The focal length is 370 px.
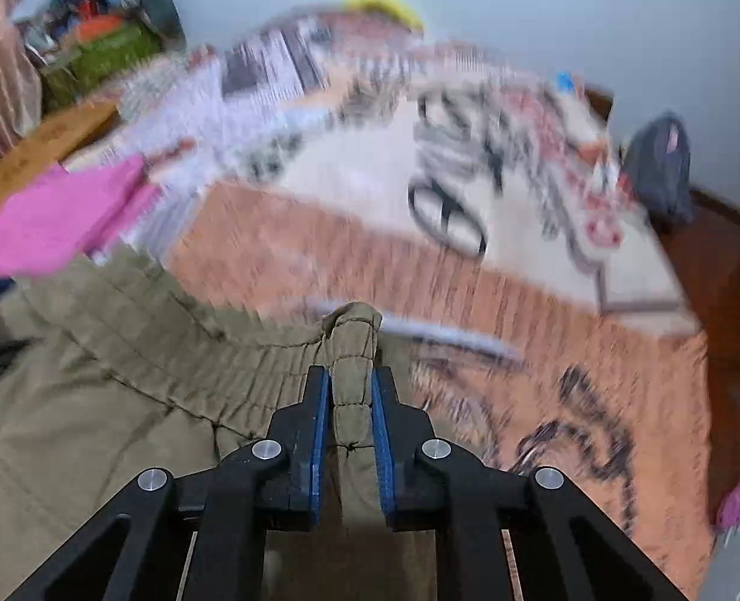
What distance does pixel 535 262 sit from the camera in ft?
0.741

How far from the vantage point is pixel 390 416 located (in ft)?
0.297

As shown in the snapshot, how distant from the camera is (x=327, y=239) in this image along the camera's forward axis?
21.7cm

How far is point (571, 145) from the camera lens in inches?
12.65

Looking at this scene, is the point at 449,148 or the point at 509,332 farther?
the point at 449,148

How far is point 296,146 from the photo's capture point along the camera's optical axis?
25.6 centimetres

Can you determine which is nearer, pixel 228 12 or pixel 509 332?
pixel 509 332

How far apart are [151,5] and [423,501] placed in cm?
182.9

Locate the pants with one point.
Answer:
(105, 390)

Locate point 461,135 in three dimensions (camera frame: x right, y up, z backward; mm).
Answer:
(82, 144, -295)

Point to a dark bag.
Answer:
[660,170]

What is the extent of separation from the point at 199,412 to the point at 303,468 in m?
0.096

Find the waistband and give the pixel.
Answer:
[353, 366]

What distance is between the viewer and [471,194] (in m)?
0.241

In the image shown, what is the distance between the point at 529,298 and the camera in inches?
8.57

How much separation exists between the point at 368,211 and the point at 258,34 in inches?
21.85

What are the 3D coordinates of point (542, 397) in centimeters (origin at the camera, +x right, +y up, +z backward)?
(10.0, -5.6, -19.1)

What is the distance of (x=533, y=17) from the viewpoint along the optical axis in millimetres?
925

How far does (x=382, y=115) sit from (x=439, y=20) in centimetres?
109.0

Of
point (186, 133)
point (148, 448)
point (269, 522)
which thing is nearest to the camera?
point (269, 522)
